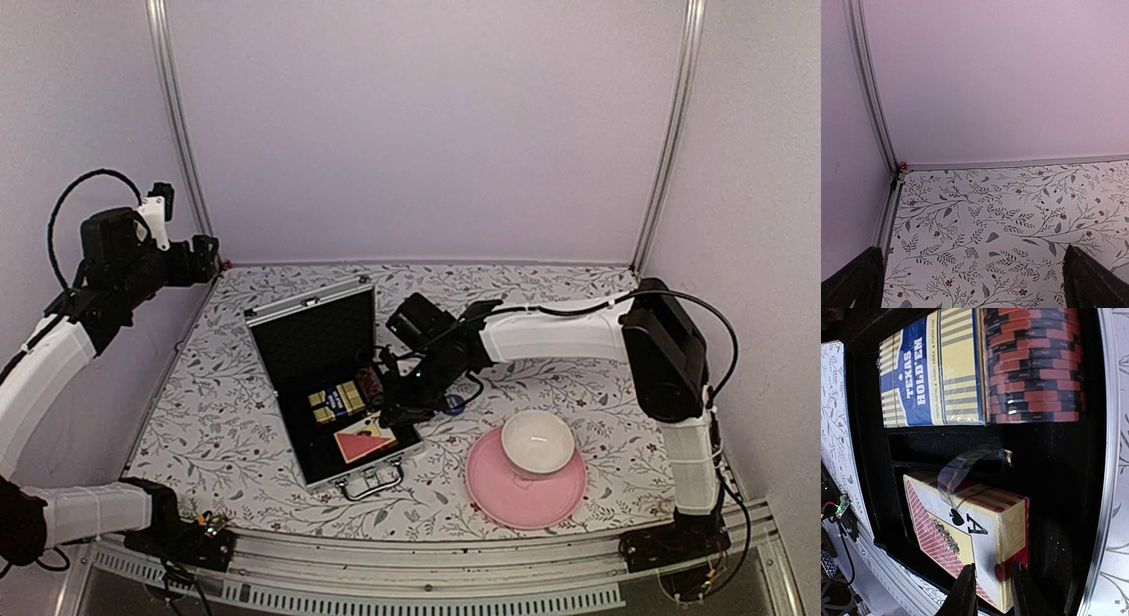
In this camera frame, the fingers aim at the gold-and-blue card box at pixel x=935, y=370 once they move up.
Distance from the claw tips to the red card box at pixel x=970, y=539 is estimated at 0.020 meters.
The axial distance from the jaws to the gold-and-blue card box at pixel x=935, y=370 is 0.054 meters.
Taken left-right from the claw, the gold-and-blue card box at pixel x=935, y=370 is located 0.030 meters to the left.
